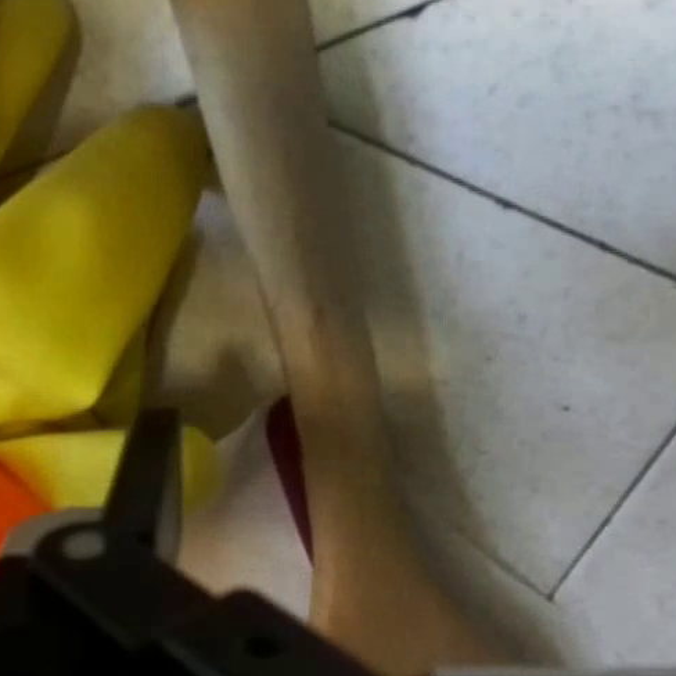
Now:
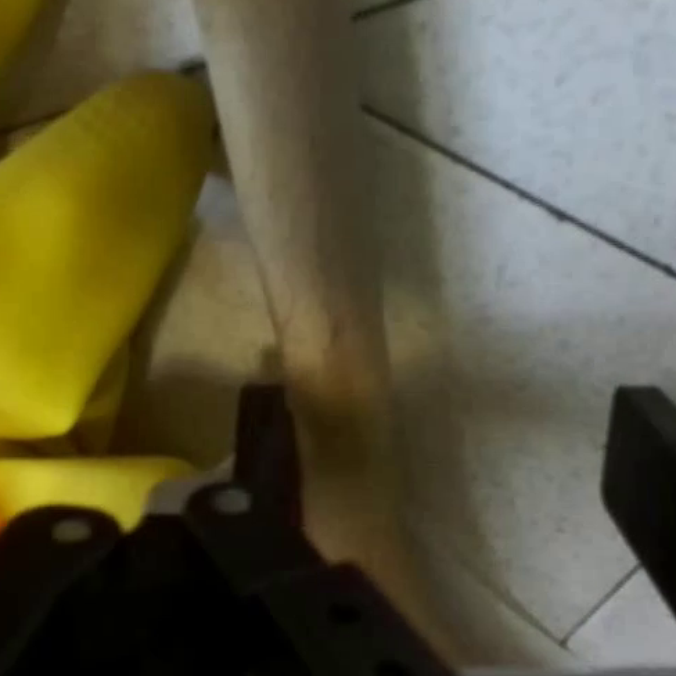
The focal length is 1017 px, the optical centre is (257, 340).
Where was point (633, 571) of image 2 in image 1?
[604, 523]
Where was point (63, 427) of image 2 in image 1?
[86, 406]
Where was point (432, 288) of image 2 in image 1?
[404, 277]
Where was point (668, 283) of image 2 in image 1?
[602, 257]
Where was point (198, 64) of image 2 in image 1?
[191, 98]
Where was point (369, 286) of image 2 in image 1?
[346, 275]
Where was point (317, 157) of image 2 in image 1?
[293, 165]
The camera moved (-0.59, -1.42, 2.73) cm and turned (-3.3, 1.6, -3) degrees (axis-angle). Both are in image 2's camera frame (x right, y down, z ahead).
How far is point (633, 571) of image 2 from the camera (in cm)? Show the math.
In image 1: (604, 523)
Lens distortion: small
Without the rotation = (604, 523) rotated by (3.3, -1.6, 3) degrees = (561, 479)
Disparity in y = 479 − 571 = -92 px
Pixels from centre = 479 − 340 = 139 px
Depth = (focal length × move down − pixels from centre × move ahead) / disparity = (1017 × (-1.42) − 139 × 2.73) / (-92) = (-1444.14 − 379.47) / (-92) = -1823.61 / (-92) = 19.8 cm
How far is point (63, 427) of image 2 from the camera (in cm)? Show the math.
In image 1: (86, 406)
Lens distortion: small
Without the rotation = (86, 406) rotated by (3.3, -1.6, 3) degrees = (55, 338)
Disparity in y = 338 − 427 = -89 px
Pixels from centre = 338 − 340 = -2 px
Depth = (focal length × move down − pixels from centre × move ahead) / disparity = (1017 × (-1.42) − (-2) × 2.73) / (-89) = (-1444.14 − (-5.46)) / (-89) = -1438.68 / (-89) = 16.2 cm
